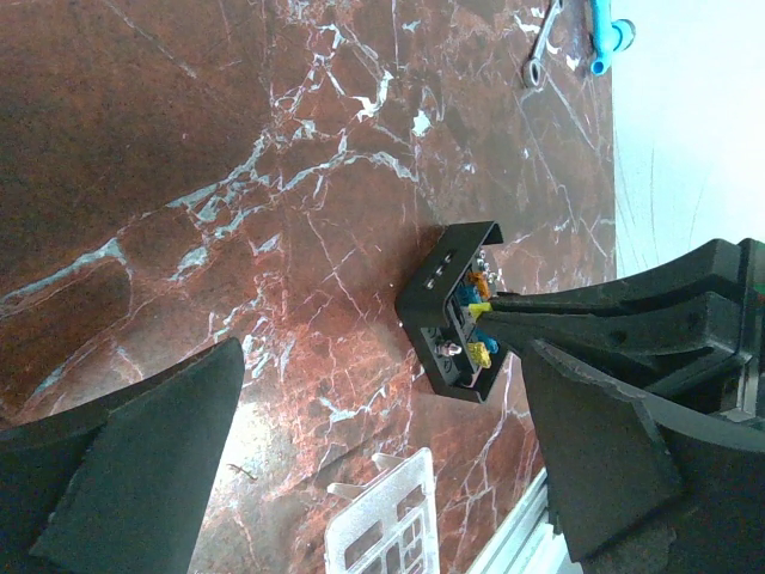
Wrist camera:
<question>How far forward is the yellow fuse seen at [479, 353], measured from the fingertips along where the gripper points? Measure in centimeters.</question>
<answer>7.1</answer>
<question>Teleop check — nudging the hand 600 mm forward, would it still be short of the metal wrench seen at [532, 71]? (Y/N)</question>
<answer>N</answer>
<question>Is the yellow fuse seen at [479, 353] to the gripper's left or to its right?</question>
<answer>right</answer>
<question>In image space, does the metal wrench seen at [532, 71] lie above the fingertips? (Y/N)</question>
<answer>Y</answer>
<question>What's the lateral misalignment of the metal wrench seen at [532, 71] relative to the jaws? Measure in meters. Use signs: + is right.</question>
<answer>0.139</answer>
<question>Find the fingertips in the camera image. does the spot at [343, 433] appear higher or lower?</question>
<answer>lower</answer>
